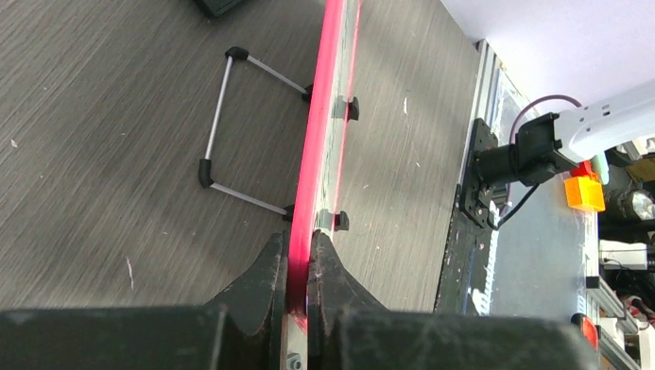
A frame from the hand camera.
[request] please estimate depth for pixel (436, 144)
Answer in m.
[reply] 0.650 m.
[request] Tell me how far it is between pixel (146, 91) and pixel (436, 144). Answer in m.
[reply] Around 0.446 m.
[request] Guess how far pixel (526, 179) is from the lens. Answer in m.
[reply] Roughly 0.634 m.
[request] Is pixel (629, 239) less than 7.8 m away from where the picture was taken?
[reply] Yes.
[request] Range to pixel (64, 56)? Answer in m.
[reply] About 0.306 m from the camera.
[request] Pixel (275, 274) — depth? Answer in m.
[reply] The camera is 0.101 m from pixel (275, 274).
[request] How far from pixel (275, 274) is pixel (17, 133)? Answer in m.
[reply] ~0.276 m
